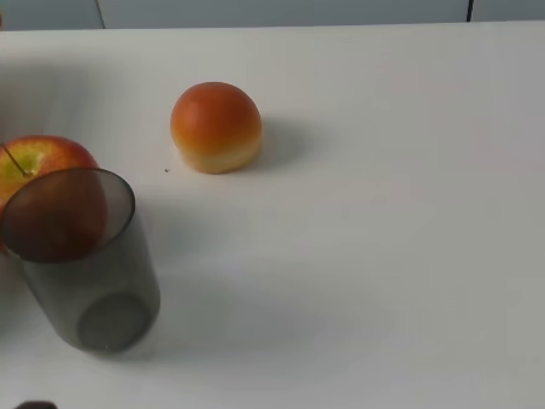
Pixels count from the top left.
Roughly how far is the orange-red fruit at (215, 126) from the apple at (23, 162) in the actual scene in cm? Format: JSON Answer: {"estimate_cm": 12.9}
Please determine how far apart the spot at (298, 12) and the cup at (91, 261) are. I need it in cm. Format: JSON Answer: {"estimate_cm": 52.4}
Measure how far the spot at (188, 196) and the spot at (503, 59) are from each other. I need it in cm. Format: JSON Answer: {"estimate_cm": 29.6}
